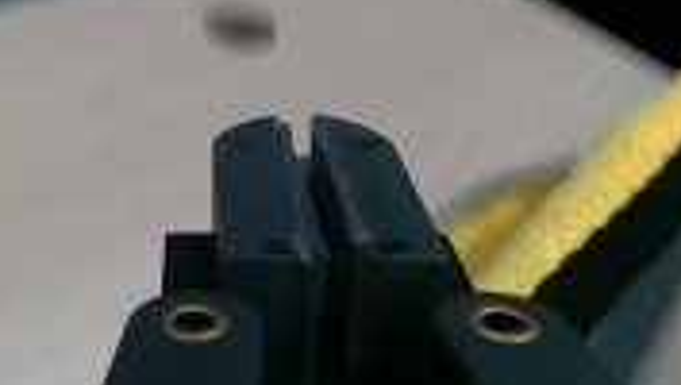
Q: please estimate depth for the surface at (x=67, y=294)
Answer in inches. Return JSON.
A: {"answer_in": 14.1}
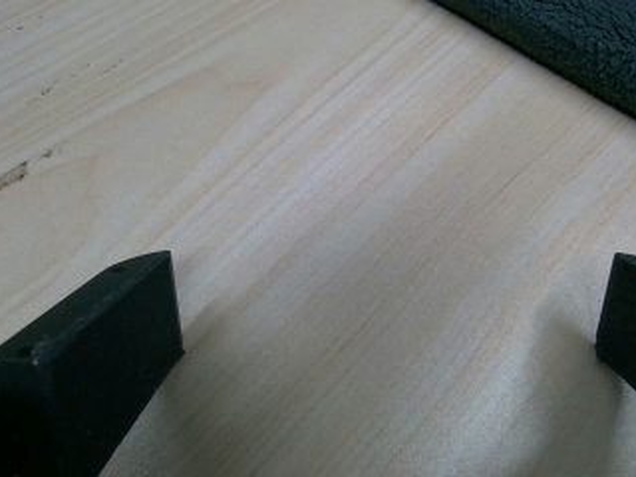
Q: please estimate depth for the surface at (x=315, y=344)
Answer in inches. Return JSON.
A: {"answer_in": 3.9}
